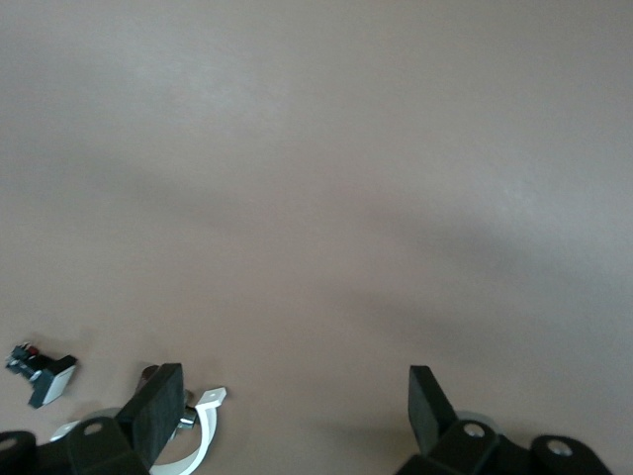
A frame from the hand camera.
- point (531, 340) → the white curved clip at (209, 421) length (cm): 34.8
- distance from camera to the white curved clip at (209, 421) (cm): 40.6
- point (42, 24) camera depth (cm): 33.7
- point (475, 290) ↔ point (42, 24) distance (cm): 47.0
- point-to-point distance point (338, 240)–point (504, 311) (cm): 18.3
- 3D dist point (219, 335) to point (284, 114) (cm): 23.4
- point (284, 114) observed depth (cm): 34.8
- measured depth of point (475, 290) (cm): 38.1
